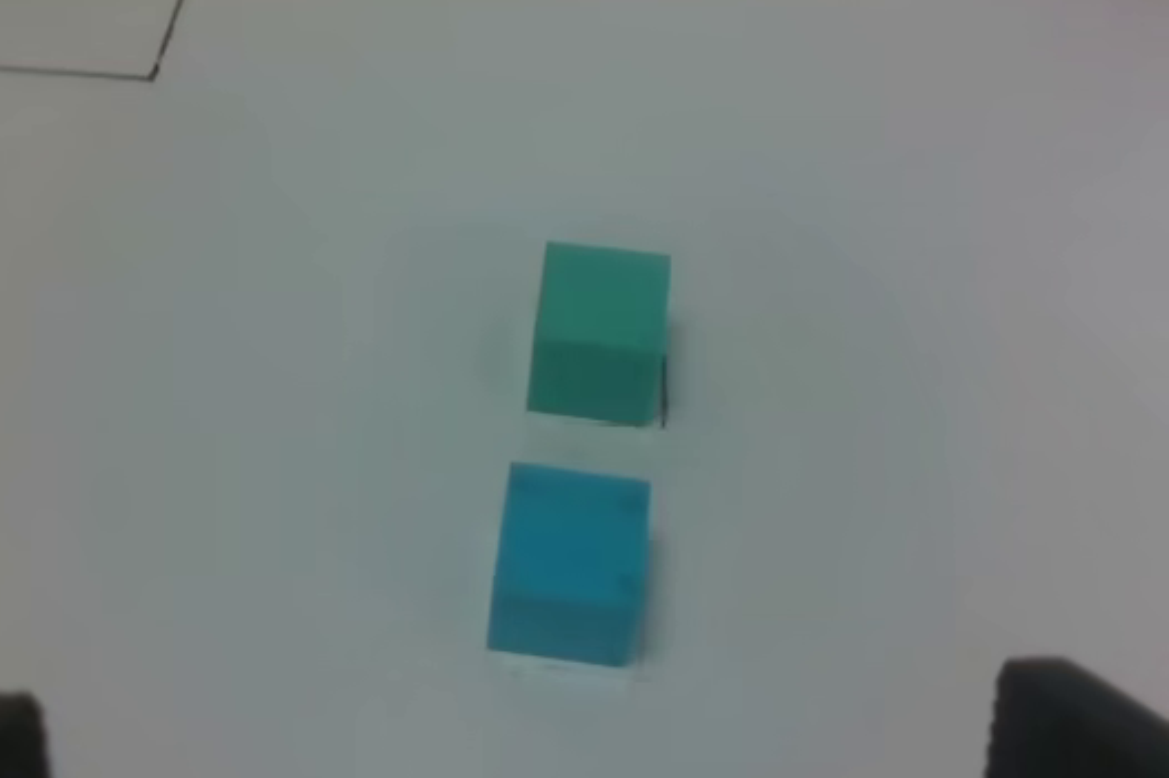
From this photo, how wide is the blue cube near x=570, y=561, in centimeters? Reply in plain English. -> The span of the blue cube near x=570, y=561 from edge to edge is 4.1 cm.
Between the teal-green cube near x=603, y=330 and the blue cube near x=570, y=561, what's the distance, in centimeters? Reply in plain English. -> The actual distance between the teal-green cube near x=603, y=330 and the blue cube near x=570, y=561 is close to 7.6 cm.
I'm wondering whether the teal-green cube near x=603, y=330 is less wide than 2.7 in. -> Yes
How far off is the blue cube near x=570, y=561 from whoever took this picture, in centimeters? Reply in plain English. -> The distance between the lens and the blue cube near x=570, y=561 is 36.2 cm.
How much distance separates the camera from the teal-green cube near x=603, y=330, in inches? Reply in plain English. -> Relative to the camera, the teal-green cube near x=603, y=330 sits at a depth of 15.7 in.
